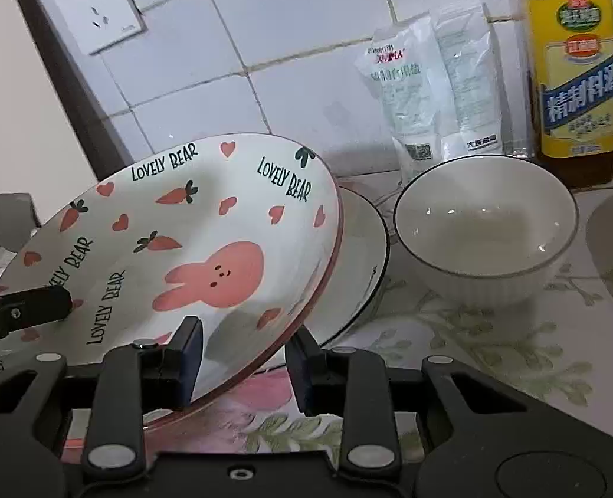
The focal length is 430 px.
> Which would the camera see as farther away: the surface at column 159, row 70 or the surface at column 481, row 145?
surface at column 159, row 70
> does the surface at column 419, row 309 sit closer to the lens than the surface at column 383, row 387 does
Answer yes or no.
No.
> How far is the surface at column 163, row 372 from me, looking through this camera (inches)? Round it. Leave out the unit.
4
